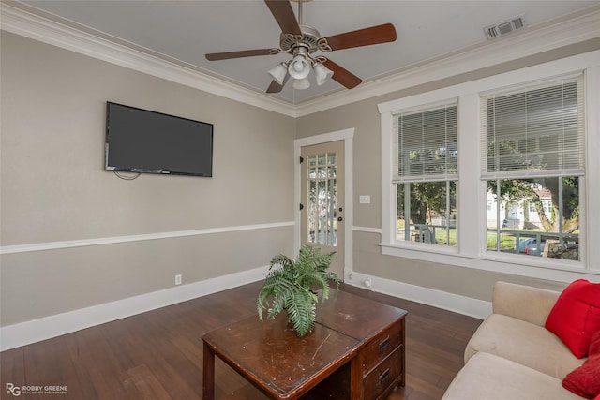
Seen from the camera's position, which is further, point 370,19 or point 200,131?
point 200,131

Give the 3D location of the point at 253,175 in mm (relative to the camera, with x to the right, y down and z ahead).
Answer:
(-702, -369, 4117)

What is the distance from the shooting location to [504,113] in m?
2.78

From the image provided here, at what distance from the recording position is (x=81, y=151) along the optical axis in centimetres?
263

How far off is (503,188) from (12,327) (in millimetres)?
4691

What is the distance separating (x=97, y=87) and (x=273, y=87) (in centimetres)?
177

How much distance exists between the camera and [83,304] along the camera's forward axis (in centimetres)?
263

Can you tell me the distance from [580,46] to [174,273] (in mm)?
4640

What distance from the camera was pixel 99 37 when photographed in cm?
263

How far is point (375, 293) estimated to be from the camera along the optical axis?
11.6 ft

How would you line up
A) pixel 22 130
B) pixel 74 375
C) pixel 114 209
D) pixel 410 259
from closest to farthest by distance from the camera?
pixel 74 375, pixel 22 130, pixel 114 209, pixel 410 259

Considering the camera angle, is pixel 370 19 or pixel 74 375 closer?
pixel 74 375

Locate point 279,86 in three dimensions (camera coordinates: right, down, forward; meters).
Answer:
(-0.18, -1.03, 2.48)

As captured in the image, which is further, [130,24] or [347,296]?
[130,24]

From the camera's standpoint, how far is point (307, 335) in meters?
1.51

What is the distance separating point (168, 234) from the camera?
3221 mm

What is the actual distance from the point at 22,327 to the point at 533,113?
5020 millimetres

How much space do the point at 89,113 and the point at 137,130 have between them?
0.42 m

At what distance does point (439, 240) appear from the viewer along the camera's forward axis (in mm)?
3234

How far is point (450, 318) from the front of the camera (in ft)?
9.26

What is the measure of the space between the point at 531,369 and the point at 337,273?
284 centimetres

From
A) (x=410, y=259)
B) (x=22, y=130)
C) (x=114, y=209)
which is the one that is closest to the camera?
(x=22, y=130)

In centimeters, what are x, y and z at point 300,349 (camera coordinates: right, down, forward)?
(0, 76, 138)
